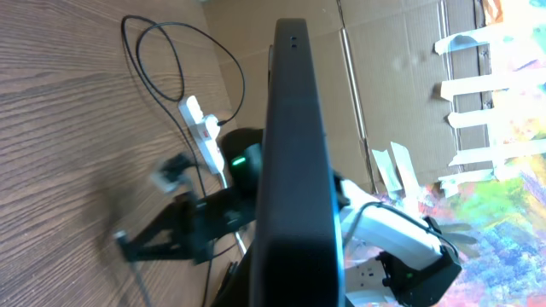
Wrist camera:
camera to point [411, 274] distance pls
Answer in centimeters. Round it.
43 centimeters

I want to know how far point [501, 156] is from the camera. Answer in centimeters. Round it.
97 centimeters

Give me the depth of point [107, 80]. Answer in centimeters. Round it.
43 centimeters

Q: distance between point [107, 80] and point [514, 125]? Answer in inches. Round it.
47 inches

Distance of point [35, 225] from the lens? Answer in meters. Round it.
0.28 meters

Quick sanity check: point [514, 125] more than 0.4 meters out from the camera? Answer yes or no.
Yes

